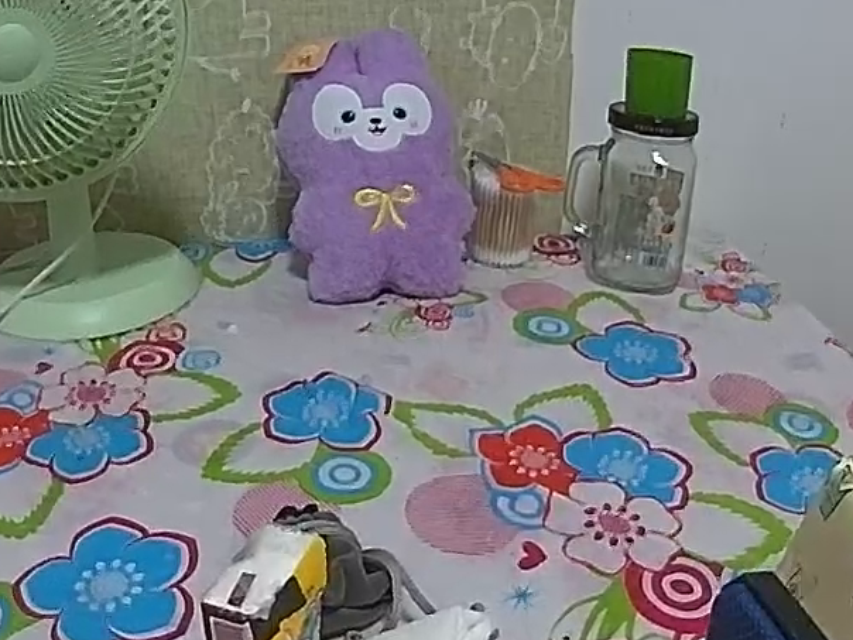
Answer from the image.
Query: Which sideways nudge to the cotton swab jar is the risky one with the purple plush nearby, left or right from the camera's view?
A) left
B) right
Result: A
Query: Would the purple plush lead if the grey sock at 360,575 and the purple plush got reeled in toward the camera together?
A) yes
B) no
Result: B
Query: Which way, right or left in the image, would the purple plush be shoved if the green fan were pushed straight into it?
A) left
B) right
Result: B
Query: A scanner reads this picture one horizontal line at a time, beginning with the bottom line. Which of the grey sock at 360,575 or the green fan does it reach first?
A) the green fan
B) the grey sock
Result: B
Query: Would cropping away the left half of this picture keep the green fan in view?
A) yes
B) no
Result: B
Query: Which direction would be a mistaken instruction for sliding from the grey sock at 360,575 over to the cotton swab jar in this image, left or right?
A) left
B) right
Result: A
